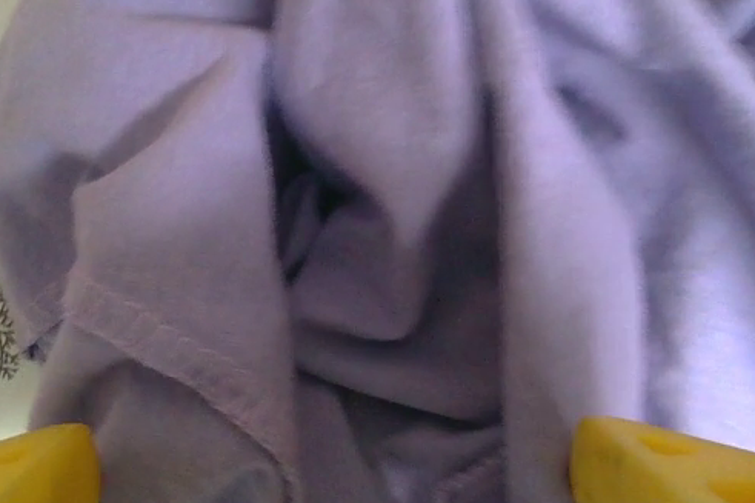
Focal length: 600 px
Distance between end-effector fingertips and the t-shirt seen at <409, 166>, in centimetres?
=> Approximately 5.0 centimetres
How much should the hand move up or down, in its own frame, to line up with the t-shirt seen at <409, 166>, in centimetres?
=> Up 3.4 centimetres
